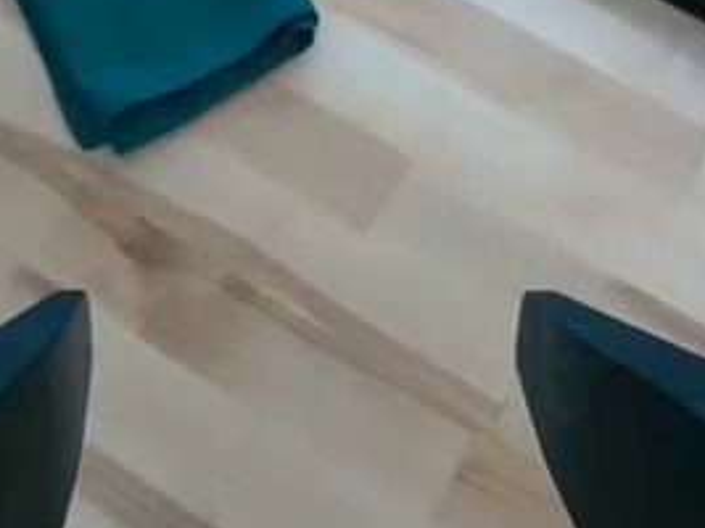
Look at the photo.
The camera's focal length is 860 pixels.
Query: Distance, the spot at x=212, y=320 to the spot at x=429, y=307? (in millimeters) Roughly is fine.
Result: approximately 90 mm
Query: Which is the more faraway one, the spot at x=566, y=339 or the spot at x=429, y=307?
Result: the spot at x=429, y=307
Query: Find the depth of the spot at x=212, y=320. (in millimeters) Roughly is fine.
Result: approximately 354 mm
